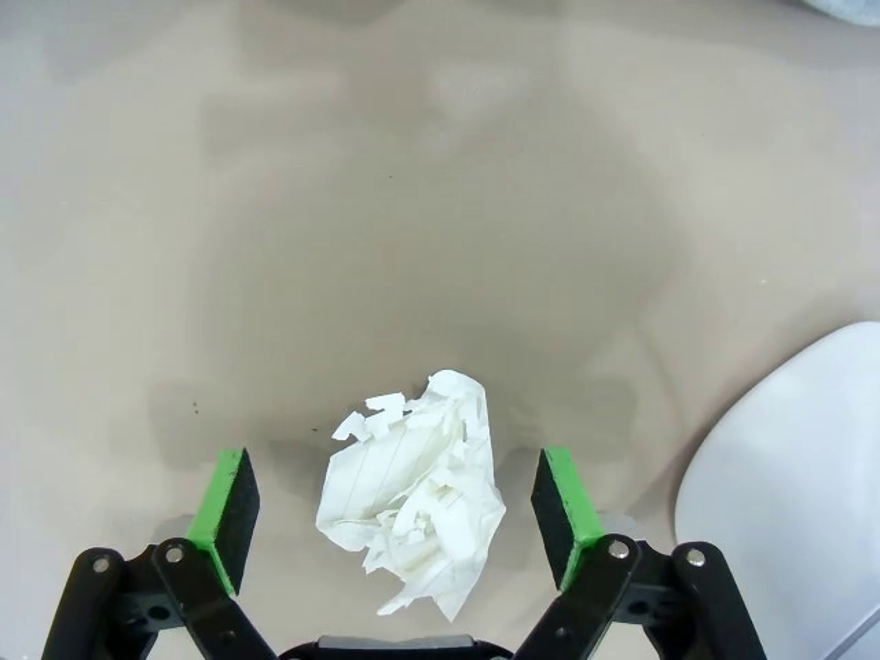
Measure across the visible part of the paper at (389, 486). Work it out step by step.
True span ≈ 5.3 cm
Endpoints: (326, 474), (504, 510)
Span in pixels = √((504 - 326)² + (510 - 474)²) = 182 px
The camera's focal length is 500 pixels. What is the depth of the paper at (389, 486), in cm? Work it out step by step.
Depth = focal length · true span / span in pixels = 500 · 5.3 / 182 = 14.6 cm
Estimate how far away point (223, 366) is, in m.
0.132
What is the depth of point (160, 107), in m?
0.100
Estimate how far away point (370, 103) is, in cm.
10.6
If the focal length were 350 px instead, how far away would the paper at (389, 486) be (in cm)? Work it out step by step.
Depth = focal length · true span / span in pixels = 350 · 5.3 / 182 = 10.2 cm
